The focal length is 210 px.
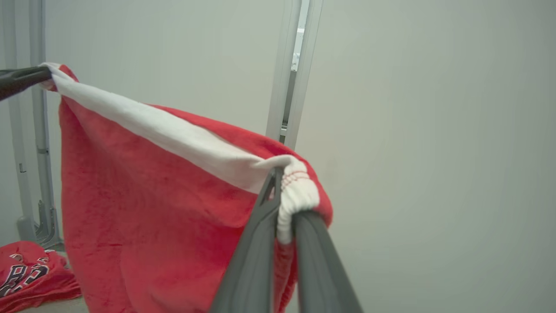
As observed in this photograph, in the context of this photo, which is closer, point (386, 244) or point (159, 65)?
point (386, 244)

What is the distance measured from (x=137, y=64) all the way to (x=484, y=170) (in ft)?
3.154

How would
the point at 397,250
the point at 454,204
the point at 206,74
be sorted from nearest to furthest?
the point at 454,204 → the point at 397,250 → the point at 206,74

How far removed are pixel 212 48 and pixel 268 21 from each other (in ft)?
0.551

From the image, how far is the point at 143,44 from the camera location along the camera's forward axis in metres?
0.640

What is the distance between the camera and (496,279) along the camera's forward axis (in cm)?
46.1

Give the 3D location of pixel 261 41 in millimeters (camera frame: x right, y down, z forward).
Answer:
(-40, -289, 541)

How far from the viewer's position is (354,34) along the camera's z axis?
0.479m

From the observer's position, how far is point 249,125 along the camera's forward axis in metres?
0.584

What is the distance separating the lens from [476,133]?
1.430 ft

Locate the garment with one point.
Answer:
(152,208)

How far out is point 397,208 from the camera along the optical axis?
1.655 ft

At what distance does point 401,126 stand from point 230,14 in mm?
510

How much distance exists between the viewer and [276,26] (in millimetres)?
525

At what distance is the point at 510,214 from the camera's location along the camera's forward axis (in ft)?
1.437

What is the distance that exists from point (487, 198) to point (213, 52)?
74.7 cm

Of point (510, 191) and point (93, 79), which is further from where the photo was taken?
point (93, 79)

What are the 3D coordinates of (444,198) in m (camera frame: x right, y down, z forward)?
(0.375, 0.096, 0.473)
